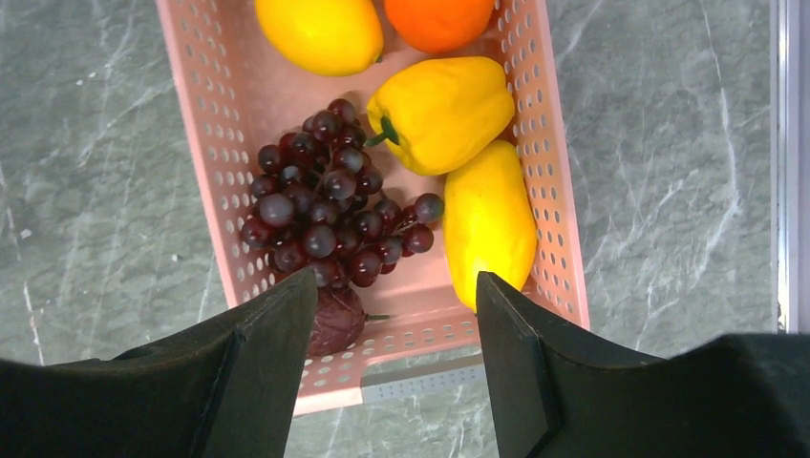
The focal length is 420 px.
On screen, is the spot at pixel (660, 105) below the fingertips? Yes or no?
no

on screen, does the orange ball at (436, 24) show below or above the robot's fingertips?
above

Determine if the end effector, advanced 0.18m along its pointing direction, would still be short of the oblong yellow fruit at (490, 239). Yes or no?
no

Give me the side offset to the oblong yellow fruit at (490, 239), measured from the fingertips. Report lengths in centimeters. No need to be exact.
right by 6

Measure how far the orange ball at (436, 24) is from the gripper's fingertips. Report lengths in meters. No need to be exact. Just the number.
0.17

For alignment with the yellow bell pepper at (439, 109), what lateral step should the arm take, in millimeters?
right by 22

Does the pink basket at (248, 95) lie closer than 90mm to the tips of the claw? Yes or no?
no

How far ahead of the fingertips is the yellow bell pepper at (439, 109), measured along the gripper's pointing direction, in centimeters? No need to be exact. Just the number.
13

